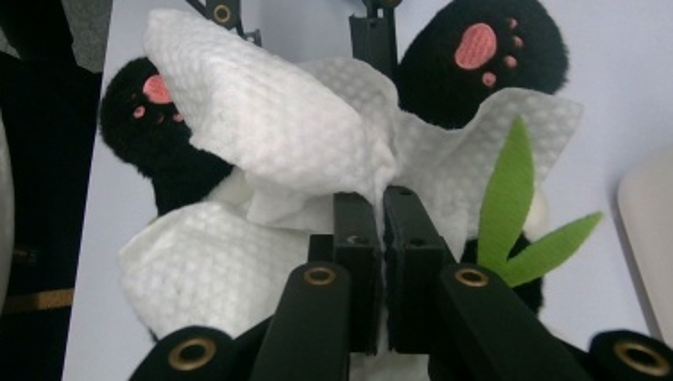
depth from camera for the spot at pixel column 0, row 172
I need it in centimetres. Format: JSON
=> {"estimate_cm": 25.7}
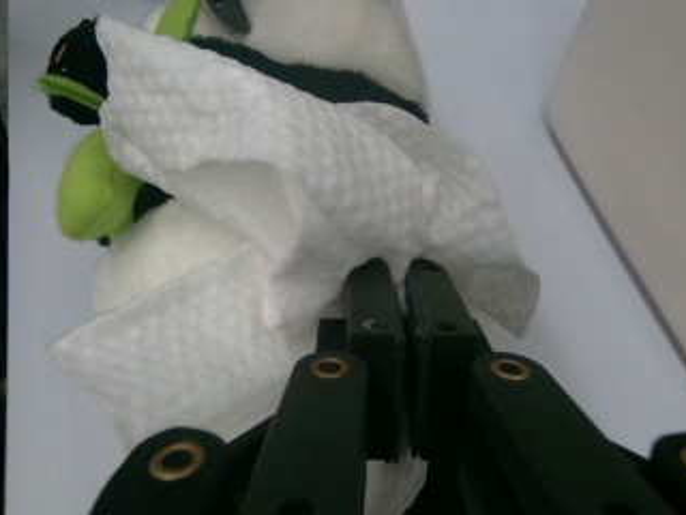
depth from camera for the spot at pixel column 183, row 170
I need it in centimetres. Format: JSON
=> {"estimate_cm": 9.9}
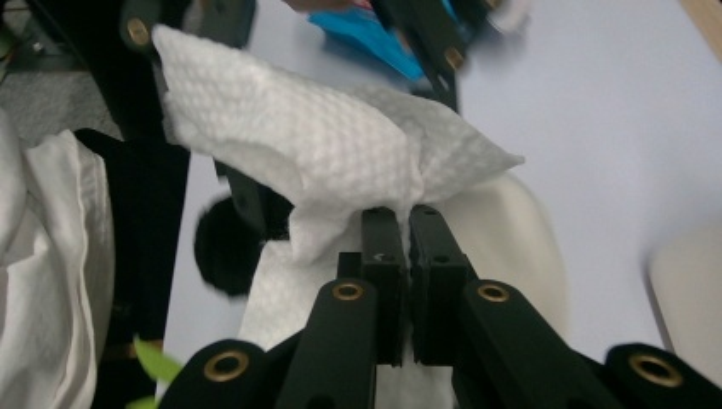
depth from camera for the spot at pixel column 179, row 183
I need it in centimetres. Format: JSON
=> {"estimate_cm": 35.5}
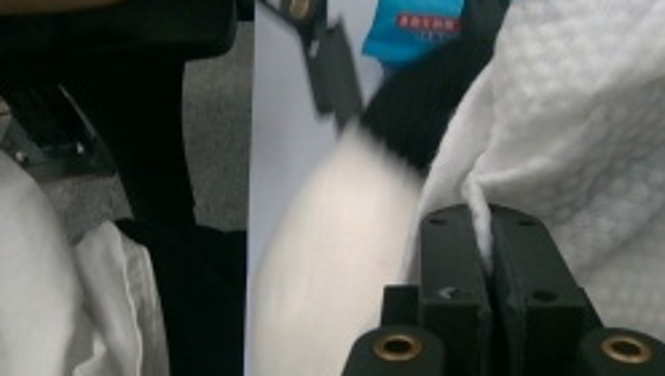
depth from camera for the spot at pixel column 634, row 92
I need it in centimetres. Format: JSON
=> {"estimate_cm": 8.8}
